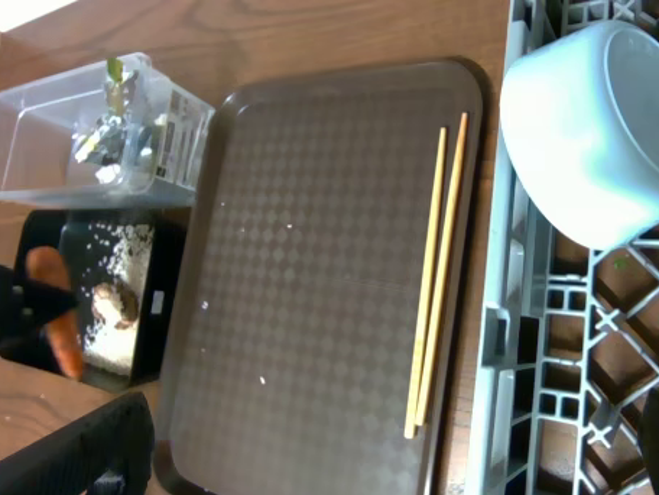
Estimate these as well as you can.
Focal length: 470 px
Question: Which side, left or right, should the arm veer to avoid clipping the white bowl located at (600,110)?
Answer: left

Question: Which side edge of the image, right or left, would the thin wooden chopstick located at (442,135) reach if pushed sideways along the longest route out?
Answer: left

